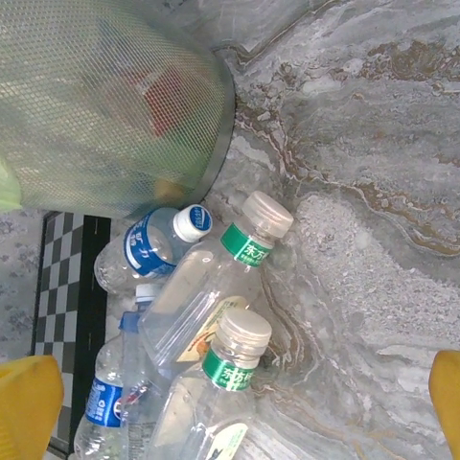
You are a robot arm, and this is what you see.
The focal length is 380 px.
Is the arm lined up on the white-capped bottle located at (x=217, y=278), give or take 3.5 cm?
nope
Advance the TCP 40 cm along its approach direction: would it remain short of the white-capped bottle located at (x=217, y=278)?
nope
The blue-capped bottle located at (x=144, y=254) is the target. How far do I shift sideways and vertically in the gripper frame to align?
9.3 cm left; 9.9 cm down
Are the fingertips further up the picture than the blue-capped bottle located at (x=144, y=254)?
nope
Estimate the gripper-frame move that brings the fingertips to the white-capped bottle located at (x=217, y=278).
2.0 cm left; 8.5 cm down; 17.7 cm forward
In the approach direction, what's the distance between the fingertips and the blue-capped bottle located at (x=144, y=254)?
24.1 cm
